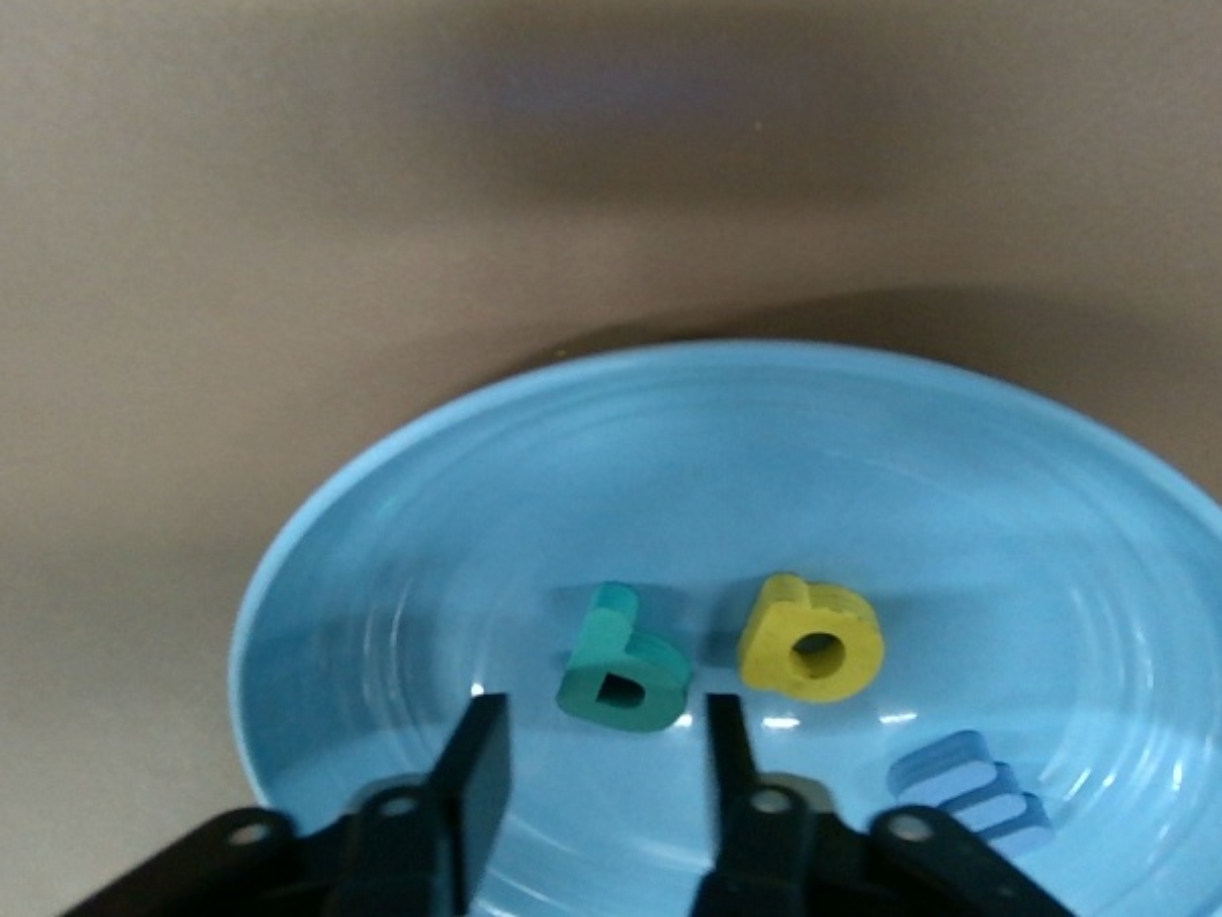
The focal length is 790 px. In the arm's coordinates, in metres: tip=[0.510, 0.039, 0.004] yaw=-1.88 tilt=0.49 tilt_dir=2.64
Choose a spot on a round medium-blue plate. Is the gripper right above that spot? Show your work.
Round medium-blue plate: pixel (405, 531)
Going straight down, the gripper lands at: (607, 716)
Offset right in the picture ≈ -0.033 m
Offset up in the picture ≈ 0.051 m
Picture right, in the arm's axes = (cos(yaw), sin(yaw)) = (cos(-1.88), sin(-1.88)) = (-0.304, -0.953)
Picture up, in the arm's axes = (-sin(yaw), cos(yaw)) = (0.953, -0.304)
Move = offset right × picture right + offset up × picture up = -0.033 × (-0.304, -0.953) + 0.051 × (0.953, -0.304) = (0.059, 0.016) m
Target = tip + move = (0.510, 0.039) + (0.059, 0.016) = (0.569, 0.055) m
Distance to move = √(0.059² + 0.016²) = 0.061 m
Lined up (within 0.02 m)? 0.061 ≥ 0.02, so no
